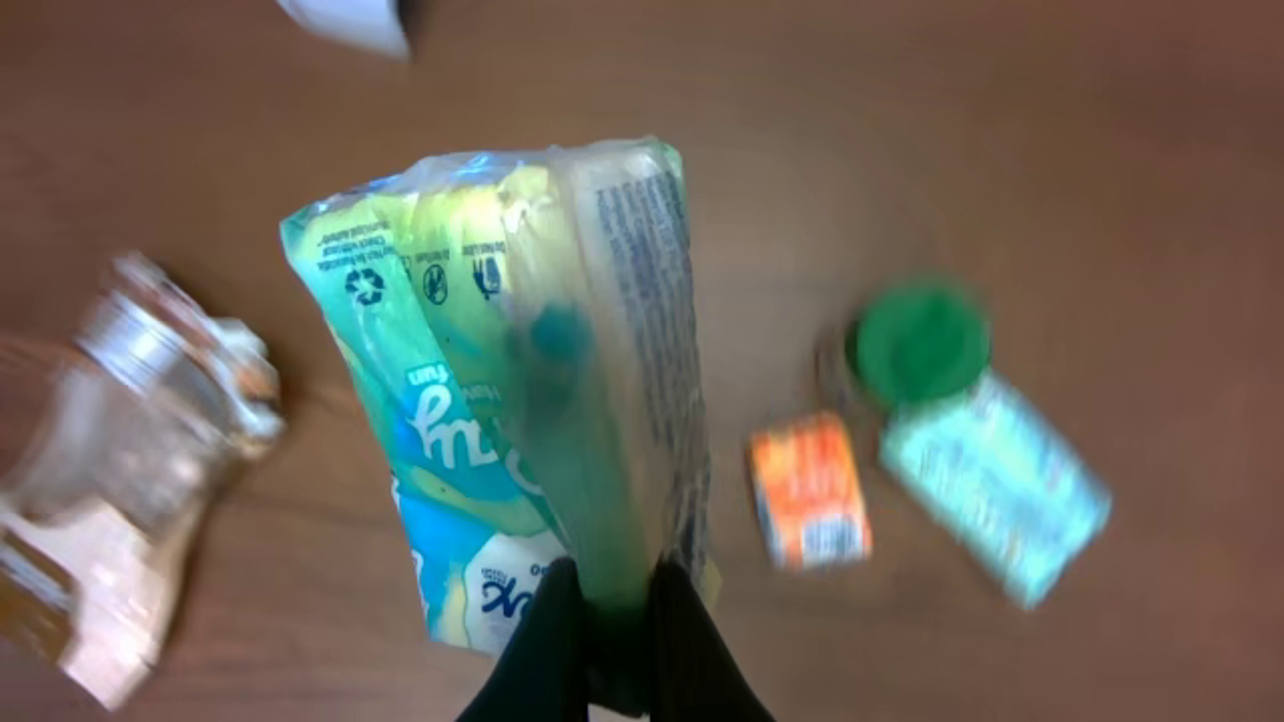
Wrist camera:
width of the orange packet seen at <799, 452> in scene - 5.6 cm
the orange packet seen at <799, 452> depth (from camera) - 37.0 cm
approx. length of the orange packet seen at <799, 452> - 8.0 cm
